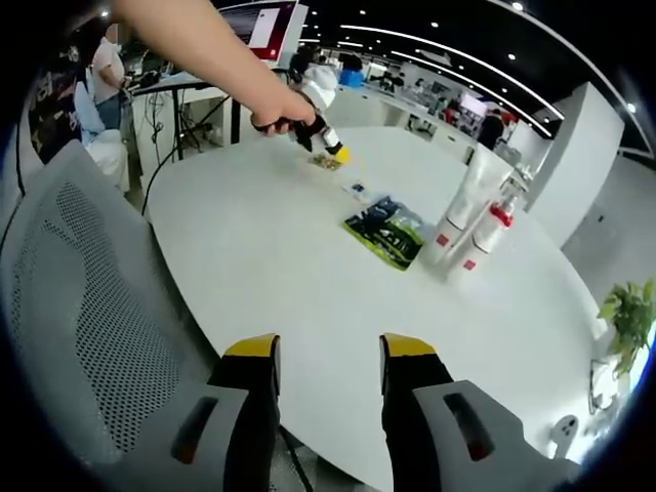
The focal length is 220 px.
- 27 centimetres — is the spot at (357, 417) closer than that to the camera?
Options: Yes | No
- Yes
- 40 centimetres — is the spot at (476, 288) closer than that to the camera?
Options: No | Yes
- Yes
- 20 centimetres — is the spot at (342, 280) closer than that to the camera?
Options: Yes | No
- No
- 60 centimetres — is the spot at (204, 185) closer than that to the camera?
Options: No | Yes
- Yes
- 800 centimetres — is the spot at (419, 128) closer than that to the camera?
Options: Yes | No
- Yes
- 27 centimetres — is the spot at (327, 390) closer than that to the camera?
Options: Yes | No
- Yes
